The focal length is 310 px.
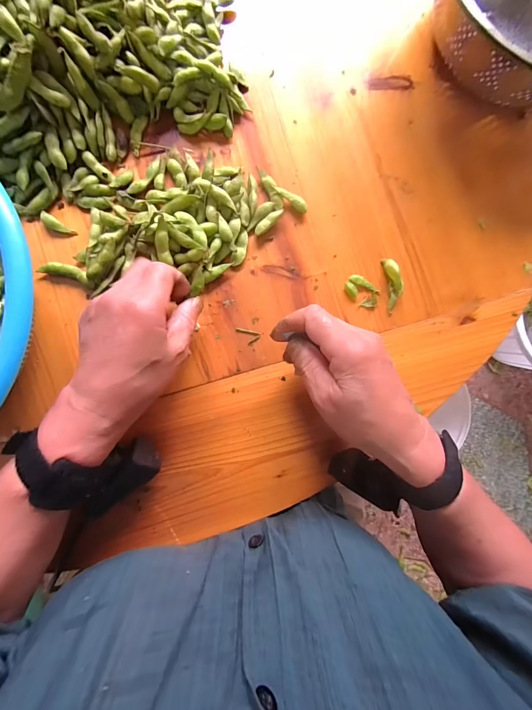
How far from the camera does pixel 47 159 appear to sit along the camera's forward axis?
289 mm

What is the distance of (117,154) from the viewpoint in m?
0.305

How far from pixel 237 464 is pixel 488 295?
31.2 centimetres

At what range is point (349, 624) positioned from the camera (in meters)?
0.190

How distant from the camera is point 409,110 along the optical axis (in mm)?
337

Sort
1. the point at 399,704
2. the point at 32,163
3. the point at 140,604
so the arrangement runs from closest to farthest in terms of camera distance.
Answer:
the point at 399,704
the point at 140,604
the point at 32,163

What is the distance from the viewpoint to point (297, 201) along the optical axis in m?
0.311

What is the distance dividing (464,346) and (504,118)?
0.264 metres

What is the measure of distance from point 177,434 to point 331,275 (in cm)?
21.7

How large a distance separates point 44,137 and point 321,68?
0.935 feet

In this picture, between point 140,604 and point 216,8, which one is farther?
point 216,8

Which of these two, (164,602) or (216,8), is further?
(216,8)

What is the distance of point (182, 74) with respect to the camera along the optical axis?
0.290 metres

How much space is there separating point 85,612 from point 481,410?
4.188ft

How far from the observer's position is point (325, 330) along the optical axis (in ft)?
0.739

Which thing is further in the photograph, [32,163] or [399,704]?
[32,163]

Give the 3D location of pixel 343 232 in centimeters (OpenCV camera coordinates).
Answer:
(8.0, -12.5, 32.2)

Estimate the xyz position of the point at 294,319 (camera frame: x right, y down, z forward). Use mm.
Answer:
(22, -27, 241)

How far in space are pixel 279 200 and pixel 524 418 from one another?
130.6 centimetres

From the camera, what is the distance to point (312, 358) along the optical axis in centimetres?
24.1

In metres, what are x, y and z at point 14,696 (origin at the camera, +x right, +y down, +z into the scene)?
(-0.126, 0.171, 0.158)

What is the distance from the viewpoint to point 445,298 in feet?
1.071

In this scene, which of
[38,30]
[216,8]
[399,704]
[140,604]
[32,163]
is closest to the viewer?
[399,704]
